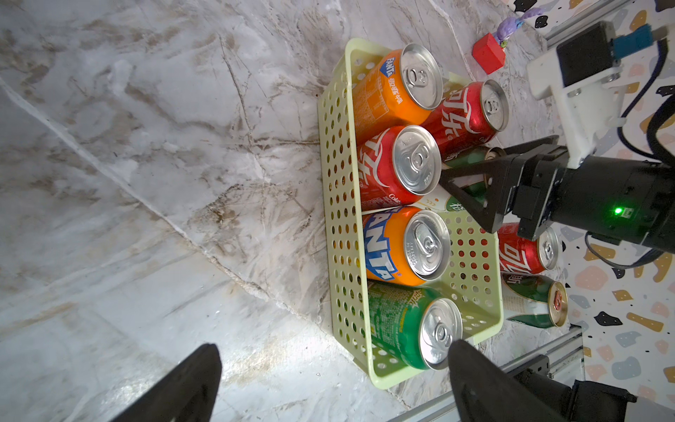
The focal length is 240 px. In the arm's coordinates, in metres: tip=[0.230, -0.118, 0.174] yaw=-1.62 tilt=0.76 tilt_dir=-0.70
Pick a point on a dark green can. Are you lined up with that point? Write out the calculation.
Dark green can: pixel (416, 320)
Spot straight below the gripper: (252, 291)
Gap right in the image ~ 0.104 m
Gap up in the image ~ -0.014 m
Image right, in the arm's axes = (cos(yaw), sin(yaw)) = (cos(-1.62), sin(-1.62)) = (-0.049, -0.999)
Image up, in the arm's axes = (-sin(yaw), cos(yaw)) = (0.999, -0.049)
Move = gap right * image right + gap up * image up = 0.104 * (-0.049, -0.999) + (-0.014) * (0.999, -0.049) = (-0.019, -0.103) m
Goal = tip + move = (0.230, -0.118) + (-0.019, -0.103) = (0.211, -0.221) m
Length of the move = sqrt((-0.019)**2 + (-0.103)**2) = 0.105 m
Lined up (within 0.02 m)? 0.105 >= 0.02, so no
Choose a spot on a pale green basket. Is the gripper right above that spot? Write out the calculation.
Pale green basket: pixel (474, 293)
Spot straight below the gripper: (252, 291)
Gap right in the image ~ 0.278 m
Gap up in the image ~ -0.019 m
Image right, in the arm's axes = (cos(yaw), sin(yaw)) = (cos(-1.62), sin(-1.62)) = (-0.049, -0.999)
Image up, in the arm's axes = (-sin(yaw), cos(yaw)) = (0.999, -0.049)
Move = gap right * image right + gap up * image up = 0.278 * (-0.049, -0.999) + (-0.019) * (0.999, -0.049) = (-0.033, -0.277) m
Goal = tip + move = (0.230, -0.118) + (-0.033, -0.277) = (0.197, -0.395) m
Length of the move = sqrt((-0.033)**2 + (-0.277)**2) = 0.279 m
Lined up (within 0.02 m)? 0.279 >= 0.02, so no
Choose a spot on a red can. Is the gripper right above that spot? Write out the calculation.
Red can: pixel (399, 157)
Spot straight below the gripper: (252, 291)
Gap right in the image ~ 0.087 m
Gap up in the image ~ 0.106 m
Image right, in the arm's axes = (cos(yaw), sin(yaw)) = (cos(-1.62), sin(-1.62)) = (-0.049, -0.999)
Image up, in the arm's axes = (-sin(yaw), cos(yaw)) = (0.999, -0.049)
Move = gap right * image right + gap up * image up = 0.087 * (-0.049, -0.999) + 0.106 * (0.999, -0.049) = (0.102, -0.092) m
Goal = tip + move = (0.230, -0.118) + (0.102, -0.092) = (0.332, -0.210) m
Length of the move = sqrt(0.102**2 + (-0.092)**2) = 0.137 m
Lined up (within 0.02 m)? 0.137 >= 0.02, so no
